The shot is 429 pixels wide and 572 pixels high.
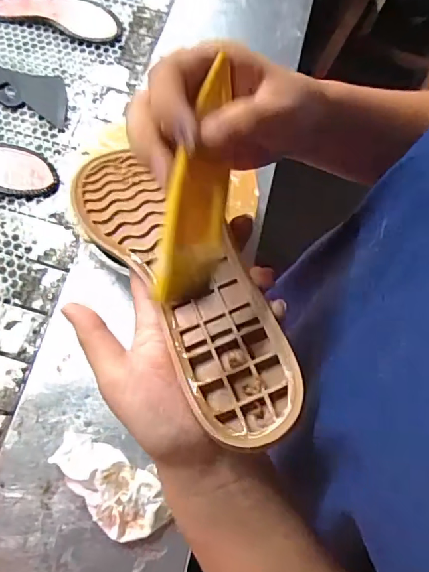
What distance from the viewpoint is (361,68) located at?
152.4cm

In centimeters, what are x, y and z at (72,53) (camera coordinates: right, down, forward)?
(-24.1, -39.4, 75.7)

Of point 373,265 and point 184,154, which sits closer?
point 184,154

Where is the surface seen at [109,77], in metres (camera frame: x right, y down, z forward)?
(-0.175, -0.350, 0.756)

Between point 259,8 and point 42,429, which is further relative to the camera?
point 259,8

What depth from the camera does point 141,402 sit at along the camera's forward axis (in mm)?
235

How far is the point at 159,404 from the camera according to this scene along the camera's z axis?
236mm

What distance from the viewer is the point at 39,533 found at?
515 mm

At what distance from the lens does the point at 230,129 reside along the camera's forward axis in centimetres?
22.0

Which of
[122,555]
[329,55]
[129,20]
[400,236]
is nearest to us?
[400,236]

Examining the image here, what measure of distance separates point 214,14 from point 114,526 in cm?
79.3

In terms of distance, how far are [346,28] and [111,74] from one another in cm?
94.5

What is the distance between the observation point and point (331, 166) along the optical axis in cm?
33.7

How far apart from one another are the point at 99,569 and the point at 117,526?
0.168ft

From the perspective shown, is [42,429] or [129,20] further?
[129,20]

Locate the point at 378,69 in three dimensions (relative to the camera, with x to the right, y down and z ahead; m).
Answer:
(0.534, -0.712, 1.534)

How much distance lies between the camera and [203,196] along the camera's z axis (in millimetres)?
231

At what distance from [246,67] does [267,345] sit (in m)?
0.144

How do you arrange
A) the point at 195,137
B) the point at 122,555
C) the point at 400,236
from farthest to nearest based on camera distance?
the point at 122,555, the point at 400,236, the point at 195,137

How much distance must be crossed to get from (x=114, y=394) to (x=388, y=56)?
158.6 centimetres

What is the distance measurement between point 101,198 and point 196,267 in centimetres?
13.9

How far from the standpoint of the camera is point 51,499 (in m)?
0.529

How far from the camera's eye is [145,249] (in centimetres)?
28.9
